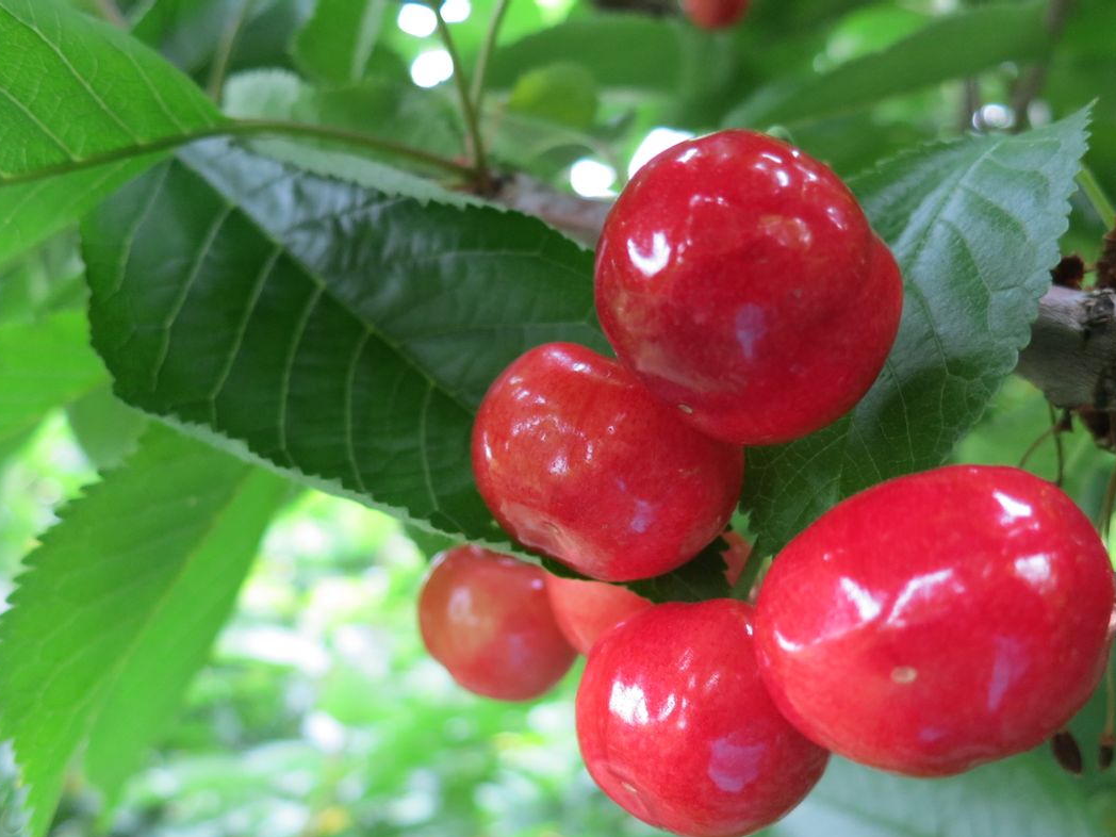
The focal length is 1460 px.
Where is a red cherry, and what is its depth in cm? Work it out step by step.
Position in the image: (938, 619)
Opposite edges: (764, 668), (1112, 573)
Size in the image = √((1112 − 764)² + (668 − 573)²) = 361 px
Actual size ≈ 2.3 cm
Distance from the camera = focal length × actual size ÷ size in the image = 1460 × 2.3 ÷ 361 = 9.3 cm
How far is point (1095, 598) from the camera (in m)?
0.093
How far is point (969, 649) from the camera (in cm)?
9.1
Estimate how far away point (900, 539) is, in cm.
9.3
